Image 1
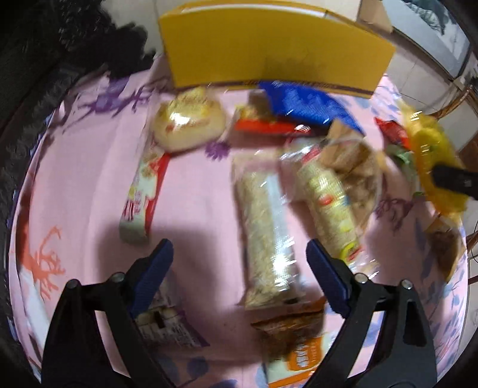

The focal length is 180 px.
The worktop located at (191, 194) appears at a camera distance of 0.156 m.
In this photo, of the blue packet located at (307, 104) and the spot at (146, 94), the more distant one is the spot at (146, 94).
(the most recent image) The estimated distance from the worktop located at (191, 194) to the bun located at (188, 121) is 0.063 m.
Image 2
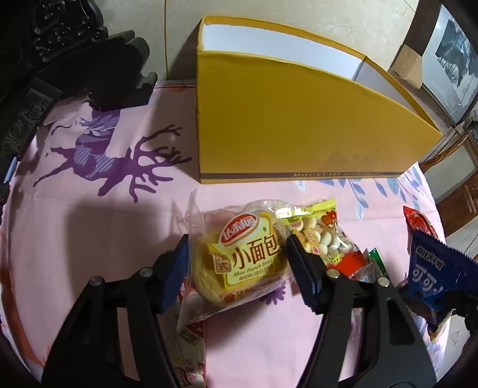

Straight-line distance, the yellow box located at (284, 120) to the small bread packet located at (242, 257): 0.088 m.
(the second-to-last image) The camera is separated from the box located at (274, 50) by 0.168 m.
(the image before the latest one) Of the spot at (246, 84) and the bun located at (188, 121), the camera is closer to the bun located at (188, 121).
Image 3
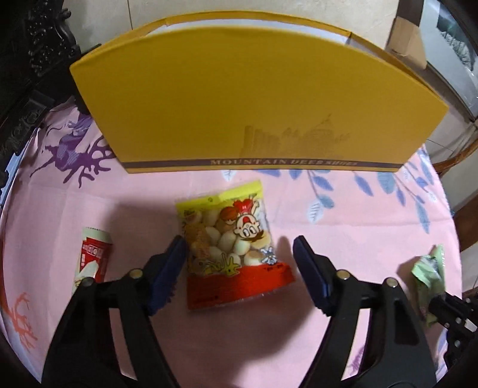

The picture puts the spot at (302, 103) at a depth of 0.101 m.
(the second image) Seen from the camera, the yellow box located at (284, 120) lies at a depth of 0.111 m.
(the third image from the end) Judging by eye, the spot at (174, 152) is 0.176 m from the camera.
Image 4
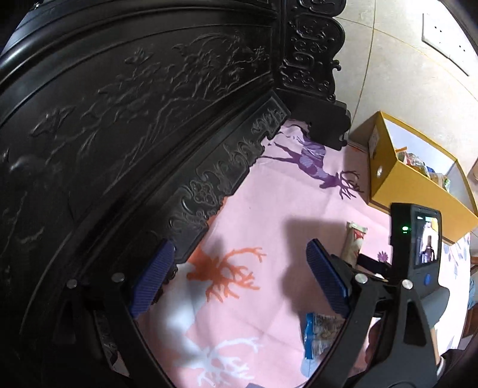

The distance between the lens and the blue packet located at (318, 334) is 0.156 m.
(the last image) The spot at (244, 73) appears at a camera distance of 0.256 m.
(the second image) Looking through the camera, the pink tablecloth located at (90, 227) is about 0.127 m away.
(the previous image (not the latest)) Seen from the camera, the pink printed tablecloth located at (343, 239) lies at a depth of 0.132 m.
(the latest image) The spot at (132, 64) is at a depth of 0.104 m.
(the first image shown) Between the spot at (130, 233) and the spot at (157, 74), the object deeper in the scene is the spot at (157, 74).
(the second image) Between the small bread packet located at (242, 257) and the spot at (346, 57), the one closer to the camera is the small bread packet located at (242, 257).
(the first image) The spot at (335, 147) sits 0.121 m from the camera.
